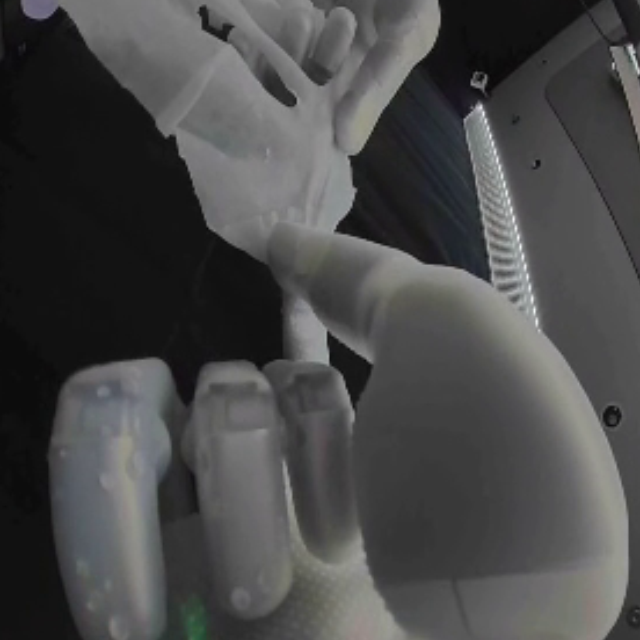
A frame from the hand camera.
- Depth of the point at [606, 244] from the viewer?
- 110 centimetres.
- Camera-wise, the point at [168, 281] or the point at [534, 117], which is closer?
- The point at [168, 281].
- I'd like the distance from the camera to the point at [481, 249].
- 174 centimetres.
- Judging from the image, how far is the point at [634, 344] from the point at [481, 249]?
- 102 centimetres.
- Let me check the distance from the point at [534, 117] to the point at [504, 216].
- 76 centimetres.
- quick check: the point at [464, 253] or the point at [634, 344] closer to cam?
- The point at [634, 344].
